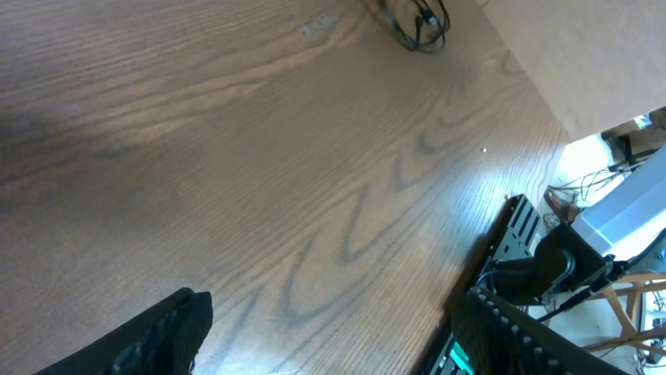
Compute the depth of pixel (x=506, y=348) in camera coordinates. Give it in millimeters. Answer in a sentence.
Answer: Along the camera's viewing axis, pixel (x=506, y=348) is 76 mm out.
What is the Euclidean distance between pixel (x=582, y=326) and pixel (x=577, y=56)? Give it in millimeters. Answer in a sentence.
Answer: The 3D distance between pixel (x=582, y=326) and pixel (x=577, y=56) comes to 1802 mm.
Calculate the distance from pixel (x=10, y=138) to pixel (x=191, y=135). Give it in millimeters. Answer in a sentence.
Answer: The 3D distance between pixel (x=10, y=138) and pixel (x=191, y=135) comes to 140 mm.
Need depth of pixel (x=191, y=135) from the camera. Give it in millimeters. Answer in a sentence.
Answer: The range from the camera to pixel (x=191, y=135) is 351 mm.
Could you work out the distance between pixel (x=506, y=348) and pixel (x=543, y=53)? Give it in millimeters. Answer in a sentence.
Answer: Between pixel (x=506, y=348) and pixel (x=543, y=53), the distance is 905 mm.
